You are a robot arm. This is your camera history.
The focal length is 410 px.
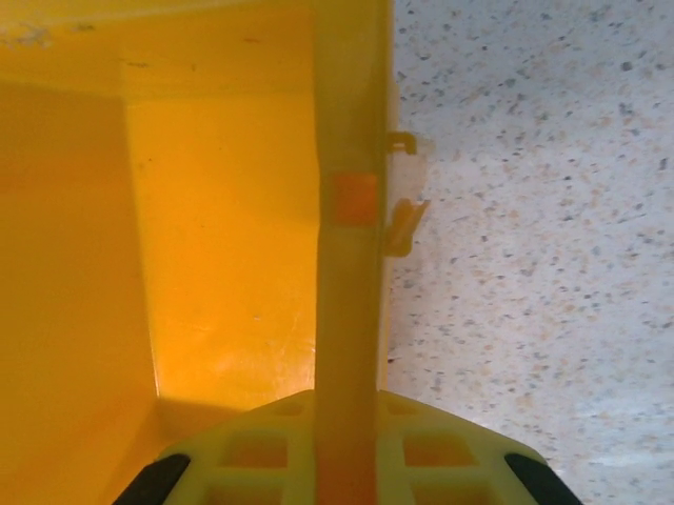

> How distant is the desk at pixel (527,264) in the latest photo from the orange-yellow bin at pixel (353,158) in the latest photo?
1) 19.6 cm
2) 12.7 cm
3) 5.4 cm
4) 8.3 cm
2) 12.7 cm
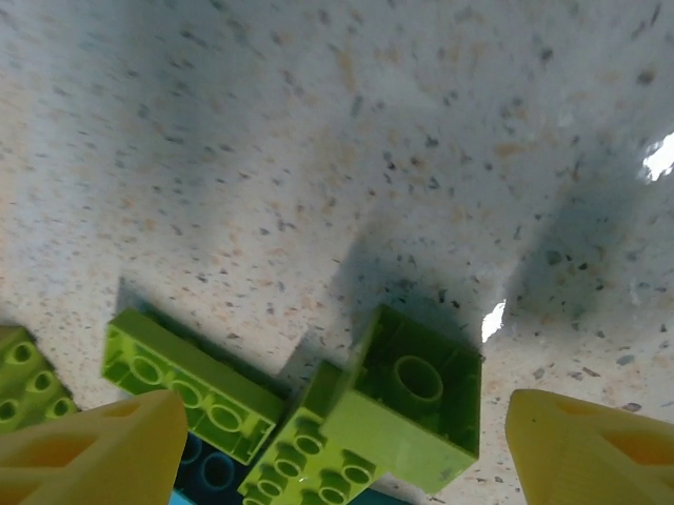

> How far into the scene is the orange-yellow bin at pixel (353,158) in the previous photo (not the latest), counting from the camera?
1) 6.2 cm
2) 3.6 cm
1) 6.2 cm
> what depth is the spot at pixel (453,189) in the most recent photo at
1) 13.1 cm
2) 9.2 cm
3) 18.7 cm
2) 9.2 cm
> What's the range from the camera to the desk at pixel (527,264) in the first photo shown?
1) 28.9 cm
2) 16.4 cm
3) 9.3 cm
2) 16.4 cm
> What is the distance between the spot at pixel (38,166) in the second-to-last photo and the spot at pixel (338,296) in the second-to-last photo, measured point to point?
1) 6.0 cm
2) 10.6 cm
2) 10.6 cm
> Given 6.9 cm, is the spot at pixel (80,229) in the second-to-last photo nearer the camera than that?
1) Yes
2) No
2) No
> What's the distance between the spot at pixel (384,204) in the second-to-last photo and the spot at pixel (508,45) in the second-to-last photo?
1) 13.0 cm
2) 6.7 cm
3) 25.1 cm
1) 13.0 cm
